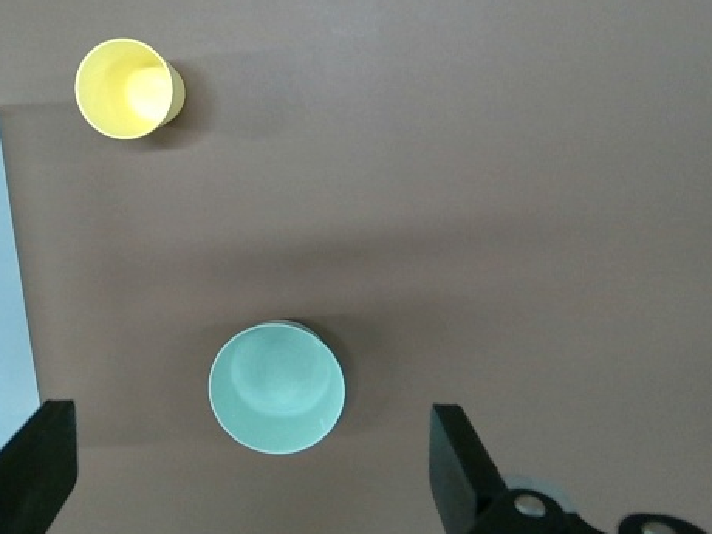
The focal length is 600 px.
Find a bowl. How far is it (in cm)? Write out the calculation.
Location: (277, 389)
Edges: (228, 340), (325, 437)
Apparent size = √((325 − 228)² + (437 − 340)²) = 137 px
Physical size ≈ 12.3 cm
Distance = focal length × physical size ÷ apparent size = 600 × 12.3 ÷ 137 = 53.9 cm
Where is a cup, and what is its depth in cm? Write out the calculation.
Location: (127, 90)
Edges: (90, 126), (160, 56)
Apparent size = √((160 − 90)² + (126 − 56)²) = 99 px
Physical size ≈ 8.7 cm
Distance = focal length × physical size ÷ apparent size = 600 × 8.7 ÷ 99 = 52.7 cm
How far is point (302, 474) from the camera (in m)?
0.583
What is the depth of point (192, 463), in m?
0.588
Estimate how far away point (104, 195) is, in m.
0.558
